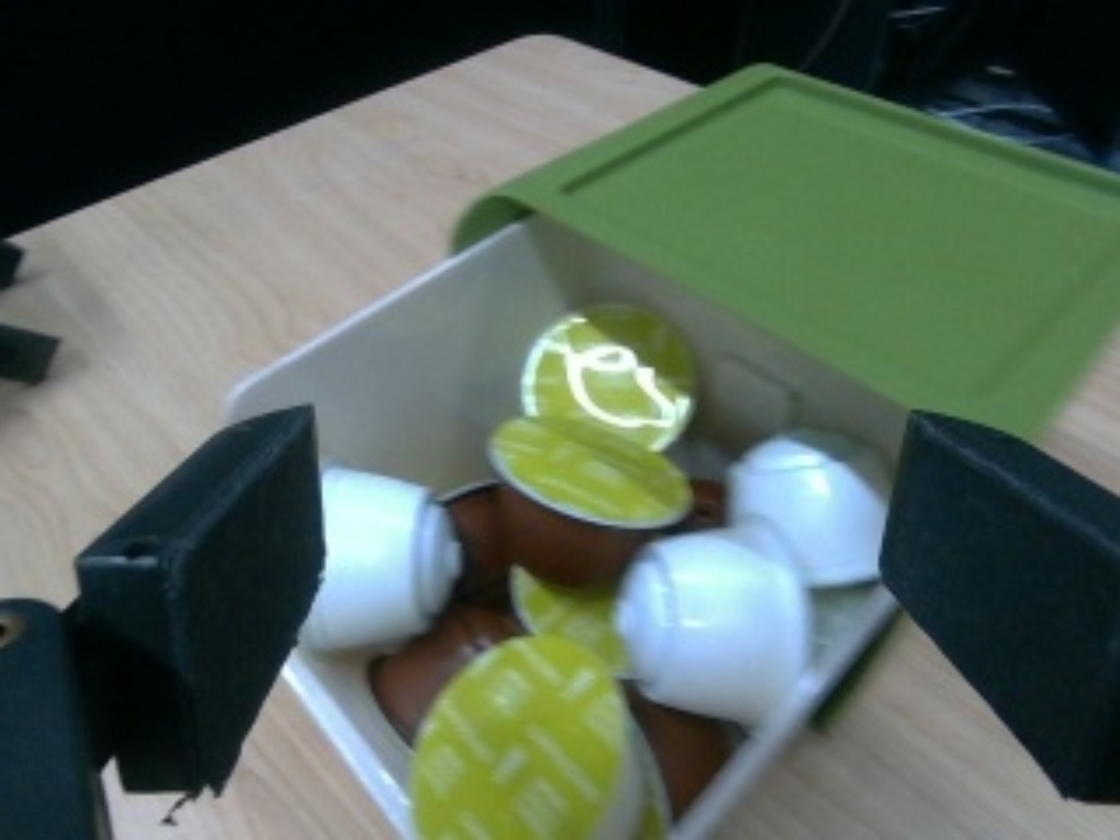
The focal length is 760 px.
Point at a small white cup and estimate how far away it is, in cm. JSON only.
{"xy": [390, 568], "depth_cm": 18.4}
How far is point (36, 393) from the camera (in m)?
0.350
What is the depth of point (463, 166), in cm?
48.4
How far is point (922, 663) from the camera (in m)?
0.243
